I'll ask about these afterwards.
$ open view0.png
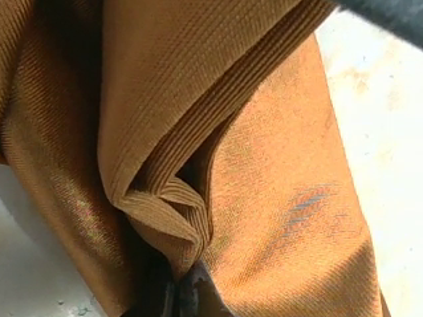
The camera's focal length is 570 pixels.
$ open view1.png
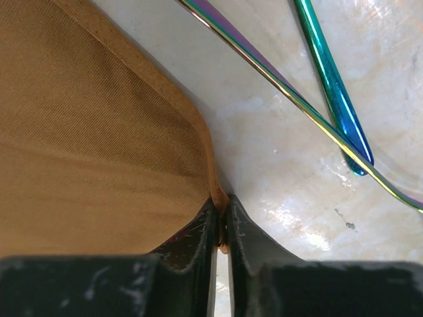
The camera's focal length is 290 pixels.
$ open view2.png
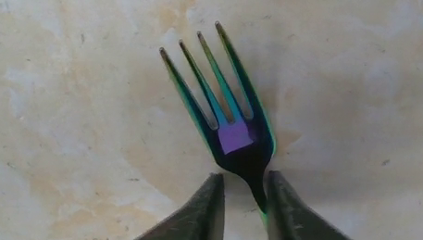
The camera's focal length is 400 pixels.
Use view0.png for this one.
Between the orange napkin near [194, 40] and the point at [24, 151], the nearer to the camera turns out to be the orange napkin near [194, 40].
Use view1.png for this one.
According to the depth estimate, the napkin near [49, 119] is 122 millimetres from the camera.
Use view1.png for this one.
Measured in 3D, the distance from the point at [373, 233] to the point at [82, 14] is 178 millimetres.
